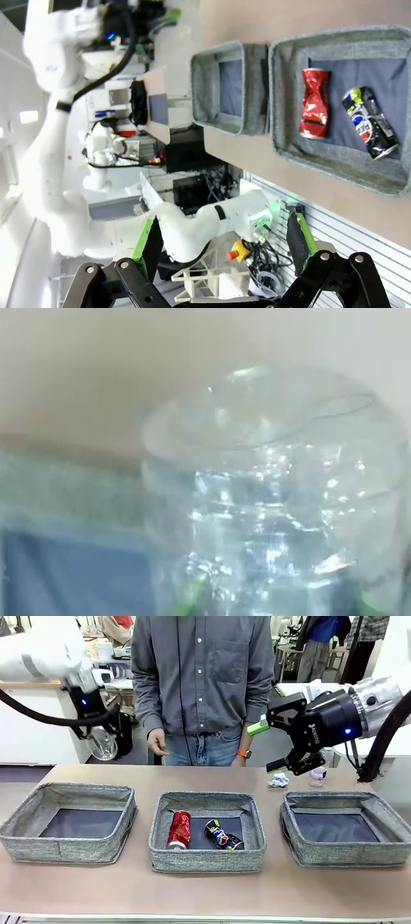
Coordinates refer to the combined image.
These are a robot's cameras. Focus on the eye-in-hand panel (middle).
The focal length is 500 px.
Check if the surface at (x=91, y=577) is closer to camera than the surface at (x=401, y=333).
No

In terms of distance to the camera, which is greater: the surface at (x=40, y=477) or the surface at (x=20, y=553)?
surface at (x=20, y=553)

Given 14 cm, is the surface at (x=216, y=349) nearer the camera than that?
No

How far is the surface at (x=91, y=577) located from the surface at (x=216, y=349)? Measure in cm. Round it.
20

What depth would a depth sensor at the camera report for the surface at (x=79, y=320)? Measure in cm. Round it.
31

